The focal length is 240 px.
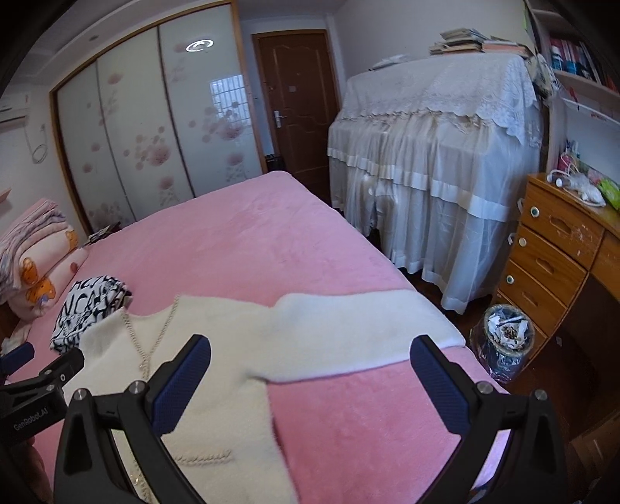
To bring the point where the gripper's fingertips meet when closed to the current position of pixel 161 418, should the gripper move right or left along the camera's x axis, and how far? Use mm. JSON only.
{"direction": "left", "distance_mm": 53}

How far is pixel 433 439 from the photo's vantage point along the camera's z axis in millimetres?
228

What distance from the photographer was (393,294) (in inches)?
18.16

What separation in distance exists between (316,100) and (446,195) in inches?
93.03

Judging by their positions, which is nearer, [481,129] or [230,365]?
[230,365]

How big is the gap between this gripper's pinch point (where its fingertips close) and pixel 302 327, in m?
0.315

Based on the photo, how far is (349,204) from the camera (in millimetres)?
1516

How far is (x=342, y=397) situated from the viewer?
0.314 m

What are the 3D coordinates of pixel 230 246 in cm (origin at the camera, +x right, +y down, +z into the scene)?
(-26.6, -7.0, 75.0)

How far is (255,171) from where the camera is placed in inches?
81.98

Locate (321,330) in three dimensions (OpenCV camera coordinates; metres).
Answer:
(0.020, 0.114, 0.423)

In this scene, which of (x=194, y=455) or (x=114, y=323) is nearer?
(x=194, y=455)

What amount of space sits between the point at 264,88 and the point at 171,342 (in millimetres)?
2769

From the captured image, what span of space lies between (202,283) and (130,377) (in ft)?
1.059

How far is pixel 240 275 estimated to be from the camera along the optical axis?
60.2 centimetres

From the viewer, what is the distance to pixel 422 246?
1.077m

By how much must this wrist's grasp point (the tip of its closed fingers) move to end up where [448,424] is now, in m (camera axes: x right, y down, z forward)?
(0.050, 0.022, -0.066)

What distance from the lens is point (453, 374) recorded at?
71 mm

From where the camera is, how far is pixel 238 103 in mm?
1676

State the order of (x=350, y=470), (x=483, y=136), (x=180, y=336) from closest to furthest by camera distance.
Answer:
(x=350, y=470) → (x=180, y=336) → (x=483, y=136)

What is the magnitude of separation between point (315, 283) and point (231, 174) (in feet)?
6.252

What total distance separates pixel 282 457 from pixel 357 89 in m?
2.004

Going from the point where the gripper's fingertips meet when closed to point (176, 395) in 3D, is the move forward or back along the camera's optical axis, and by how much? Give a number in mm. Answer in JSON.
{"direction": "back", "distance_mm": 58}

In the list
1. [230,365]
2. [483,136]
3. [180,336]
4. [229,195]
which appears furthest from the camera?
[229,195]

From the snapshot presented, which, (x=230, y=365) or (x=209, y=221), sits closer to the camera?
(x=230, y=365)

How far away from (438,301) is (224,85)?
2.314 meters

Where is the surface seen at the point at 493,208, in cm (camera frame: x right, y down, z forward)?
(66.9, -21.7, 66.0)
